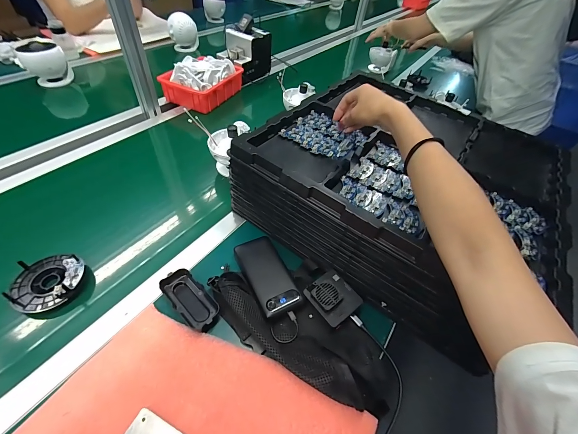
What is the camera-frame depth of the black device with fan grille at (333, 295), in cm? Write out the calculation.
Opposite edges: (316, 279), (348, 316)
Physical size parallel to the image plane ≈ 8.2 cm
Apparent size = √((348 - 316)² + (316 - 279)²) = 49 px
Focal length ≈ 270 px
Distance from the camera = focal length · physical size / apparent size = 270 · 8.2 / 49 = 45.2 cm
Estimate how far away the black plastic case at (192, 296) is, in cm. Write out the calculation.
Opposite edges: (169, 273), (212, 326)
Physical size parallel to the image plane ≈ 11.2 cm
Apparent size = √((212 - 169)² + (326 - 273)²) = 68 px
Distance from the camera = focal length · physical size / apparent size = 270 · 11.2 / 68 = 44.5 cm
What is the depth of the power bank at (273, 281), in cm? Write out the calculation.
Opposite edges: (248, 241), (287, 311)
Physical size parallel to the image plane ≈ 14.2 cm
Apparent size = √((287 - 248)² + (311 - 241)²) = 80 px
Distance from the camera = focal length · physical size / apparent size = 270 · 14.2 / 80 = 47.9 cm
